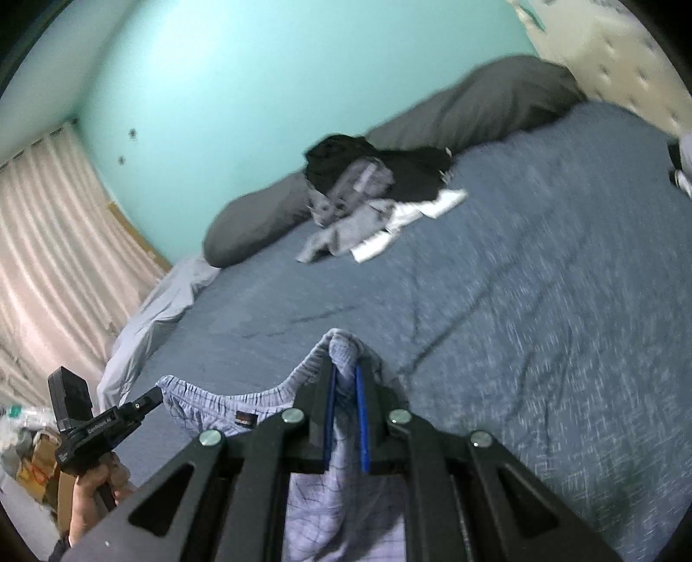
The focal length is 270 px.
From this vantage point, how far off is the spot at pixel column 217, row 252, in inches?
46.6 inches
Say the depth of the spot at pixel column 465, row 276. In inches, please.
13.7 inches
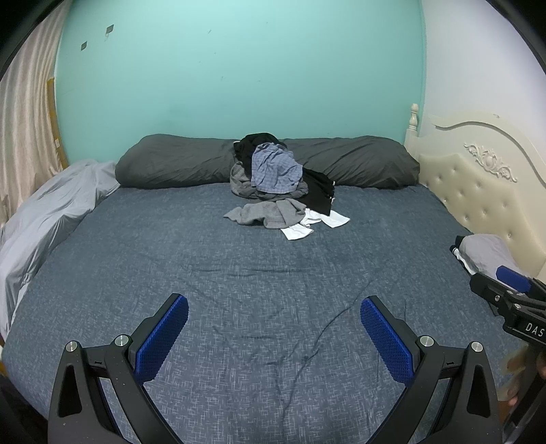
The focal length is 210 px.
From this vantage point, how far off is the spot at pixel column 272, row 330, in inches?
17.4 inches
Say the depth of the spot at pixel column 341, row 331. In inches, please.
17.5 inches
